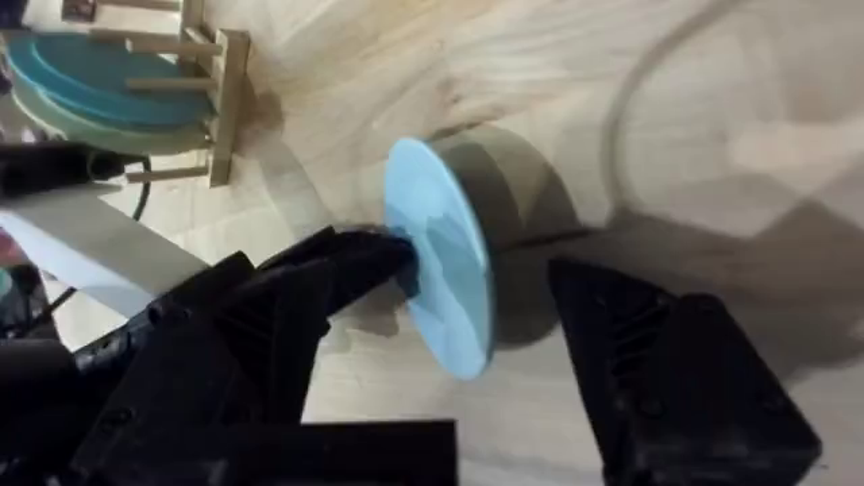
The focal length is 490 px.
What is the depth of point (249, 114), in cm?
36.1
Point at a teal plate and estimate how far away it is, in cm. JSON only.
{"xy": [81, 68], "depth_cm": 30.9}
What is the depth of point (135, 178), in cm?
36.0
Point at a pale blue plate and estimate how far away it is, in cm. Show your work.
Location: (439, 257)
Opposite edges: (409, 138), (476, 376)
Apparent span = √((476 - 409)² + (376 - 138)²) = 247 px
True span ≈ 10.8 cm
Depth = focal length × true span / apparent span = 490 × 10.8 / 247 = 21.4 cm
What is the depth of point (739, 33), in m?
0.16
